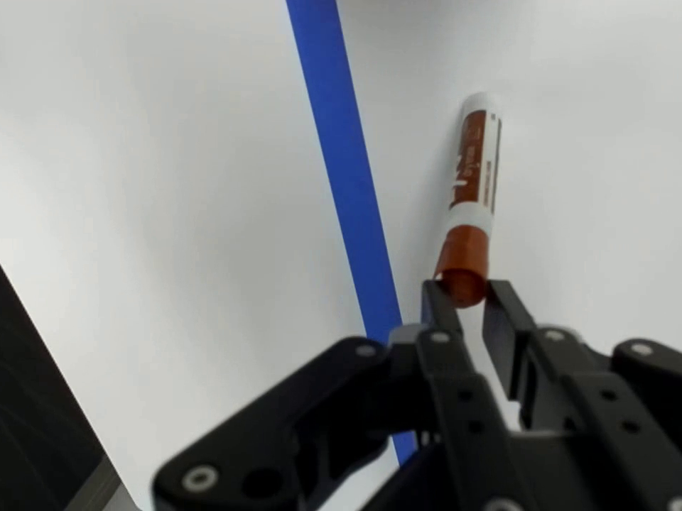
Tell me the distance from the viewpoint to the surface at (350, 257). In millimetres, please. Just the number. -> 306
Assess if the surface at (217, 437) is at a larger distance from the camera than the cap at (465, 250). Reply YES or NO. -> NO
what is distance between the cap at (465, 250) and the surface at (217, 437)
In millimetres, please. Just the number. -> 104
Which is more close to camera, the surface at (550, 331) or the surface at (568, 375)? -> surface at (568, 375)
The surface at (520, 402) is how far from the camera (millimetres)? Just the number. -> 131
